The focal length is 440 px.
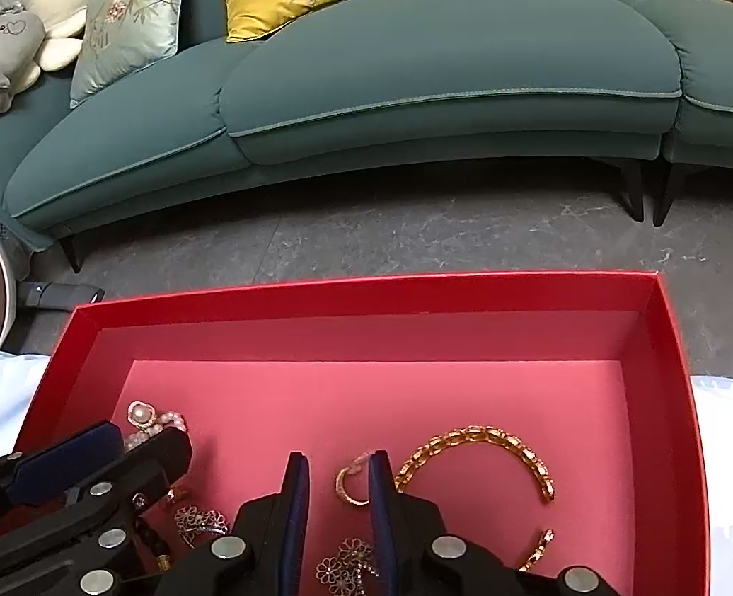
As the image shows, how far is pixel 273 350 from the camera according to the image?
18.4cm

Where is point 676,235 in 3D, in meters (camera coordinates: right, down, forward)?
(0.584, -0.136, 0.665)

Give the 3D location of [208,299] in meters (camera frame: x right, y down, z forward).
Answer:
(-0.062, 0.000, 0.165)

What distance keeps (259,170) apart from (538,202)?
526 millimetres

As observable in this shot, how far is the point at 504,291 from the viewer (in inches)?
5.45

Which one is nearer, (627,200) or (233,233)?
(627,200)

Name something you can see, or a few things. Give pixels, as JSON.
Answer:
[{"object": "small rose-gold hoop", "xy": [354, 486]}]

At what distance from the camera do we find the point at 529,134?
1.889 ft

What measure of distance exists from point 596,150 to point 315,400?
2.086 ft

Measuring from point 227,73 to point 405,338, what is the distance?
0.689 meters

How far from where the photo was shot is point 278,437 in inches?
6.53

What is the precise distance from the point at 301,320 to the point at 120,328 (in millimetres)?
96

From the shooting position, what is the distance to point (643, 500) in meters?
0.109

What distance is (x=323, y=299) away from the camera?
0.156m

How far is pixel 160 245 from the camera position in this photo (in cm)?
104.0

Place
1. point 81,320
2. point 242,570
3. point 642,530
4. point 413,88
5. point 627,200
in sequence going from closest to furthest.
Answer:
point 242,570, point 642,530, point 81,320, point 413,88, point 627,200

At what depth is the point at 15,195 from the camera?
795 millimetres

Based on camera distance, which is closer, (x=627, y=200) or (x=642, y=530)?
(x=642, y=530)
